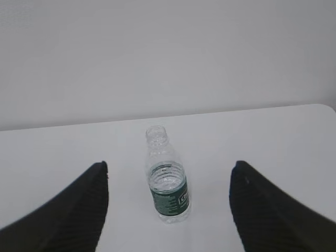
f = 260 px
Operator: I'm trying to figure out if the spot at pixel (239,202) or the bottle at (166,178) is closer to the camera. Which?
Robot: spot at pixel (239,202)
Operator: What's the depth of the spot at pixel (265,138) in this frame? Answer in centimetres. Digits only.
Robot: 55.4
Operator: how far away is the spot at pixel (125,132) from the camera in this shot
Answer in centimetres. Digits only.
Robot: 63.9
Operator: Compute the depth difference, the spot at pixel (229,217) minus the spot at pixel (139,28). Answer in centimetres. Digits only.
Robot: -13.0
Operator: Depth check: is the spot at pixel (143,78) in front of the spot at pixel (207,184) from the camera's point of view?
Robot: nope
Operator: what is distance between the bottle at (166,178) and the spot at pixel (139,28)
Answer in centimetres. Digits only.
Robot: 33.5
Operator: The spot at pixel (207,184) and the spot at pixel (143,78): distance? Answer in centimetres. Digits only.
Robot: 29.5
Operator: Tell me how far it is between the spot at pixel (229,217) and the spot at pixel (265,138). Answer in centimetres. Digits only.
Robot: 20.8
